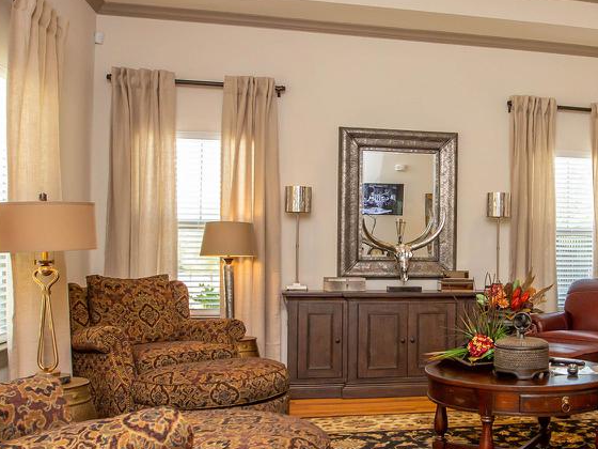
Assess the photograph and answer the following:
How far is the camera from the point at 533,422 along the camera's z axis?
398cm

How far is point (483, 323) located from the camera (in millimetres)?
3446

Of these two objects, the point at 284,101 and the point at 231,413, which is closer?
the point at 231,413

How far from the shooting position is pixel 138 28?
5707 mm

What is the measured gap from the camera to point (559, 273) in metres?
5.95

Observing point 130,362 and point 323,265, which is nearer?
point 130,362

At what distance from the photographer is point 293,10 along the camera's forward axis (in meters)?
5.55

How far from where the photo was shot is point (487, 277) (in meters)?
5.70

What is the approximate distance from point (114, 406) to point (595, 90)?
511 cm

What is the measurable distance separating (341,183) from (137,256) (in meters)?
1.81

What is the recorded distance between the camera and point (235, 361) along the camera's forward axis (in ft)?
13.1

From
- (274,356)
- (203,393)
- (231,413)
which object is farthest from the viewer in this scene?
(274,356)

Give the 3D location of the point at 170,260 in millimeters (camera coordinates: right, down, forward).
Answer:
(-1030, 311, 5405)

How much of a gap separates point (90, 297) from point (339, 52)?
9.80 feet

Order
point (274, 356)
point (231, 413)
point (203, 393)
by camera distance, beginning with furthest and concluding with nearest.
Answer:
1. point (274, 356)
2. point (203, 393)
3. point (231, 413)

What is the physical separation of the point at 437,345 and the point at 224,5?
3.26 meters

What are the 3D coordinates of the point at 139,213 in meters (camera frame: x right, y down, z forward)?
(-1.27, -0.07, 5.42)

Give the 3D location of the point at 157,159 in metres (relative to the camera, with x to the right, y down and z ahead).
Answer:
(-1.12, -0.50, 5.49)

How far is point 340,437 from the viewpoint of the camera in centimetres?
389

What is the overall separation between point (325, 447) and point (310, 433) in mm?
79

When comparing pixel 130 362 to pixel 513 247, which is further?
pixel 513 247

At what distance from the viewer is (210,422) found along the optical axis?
2543 millimetres

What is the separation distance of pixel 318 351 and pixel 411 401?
2.79 feet
